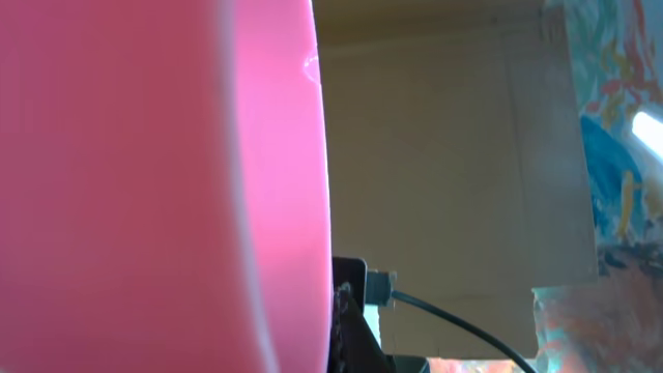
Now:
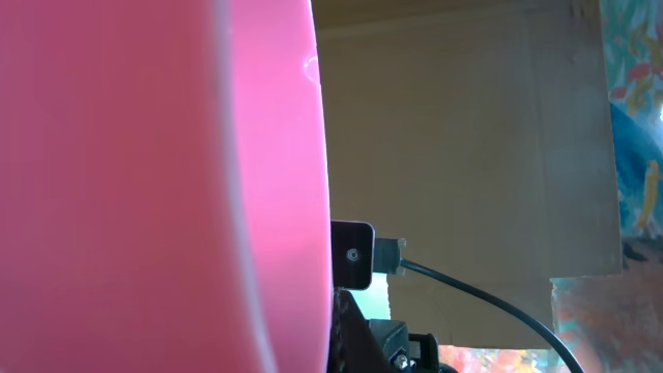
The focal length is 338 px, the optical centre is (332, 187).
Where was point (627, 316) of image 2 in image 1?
[611, 323]
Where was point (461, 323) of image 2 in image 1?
[448, 336]
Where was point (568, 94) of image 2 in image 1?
[541, 112]
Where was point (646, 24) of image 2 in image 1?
[615, 42]
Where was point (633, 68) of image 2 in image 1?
[605, 84]
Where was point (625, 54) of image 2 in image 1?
[597, 70]
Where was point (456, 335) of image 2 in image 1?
[443, 348]
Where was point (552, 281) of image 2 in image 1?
[534, 291]
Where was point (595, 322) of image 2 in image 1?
[581, 331]
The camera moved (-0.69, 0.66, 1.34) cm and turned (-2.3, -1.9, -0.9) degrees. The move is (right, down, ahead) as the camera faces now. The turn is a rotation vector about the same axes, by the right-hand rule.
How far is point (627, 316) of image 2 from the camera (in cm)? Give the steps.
Same point in image 1: (611, 323)
Lens distortion: small
Corrected for the turn = (611, 323) rotated by (2.3, 1.9, 0.9) degrees = (624, 316)
Parallax in x = 624 - 627 = -3 px, too small to triangulate
Depth ≈ 166.6 cm
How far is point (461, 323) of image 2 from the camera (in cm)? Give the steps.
Same point in image 1: (448, 336)
Lens distortion: small
Corrected for the turn = (448, 336) rotated by (2.3, 1.9, 0.9) degrees = (456, 324)
Parallax in x = 456 - 461 = -5 px, too small to triangulate
Depth ≈ 71.4 cm
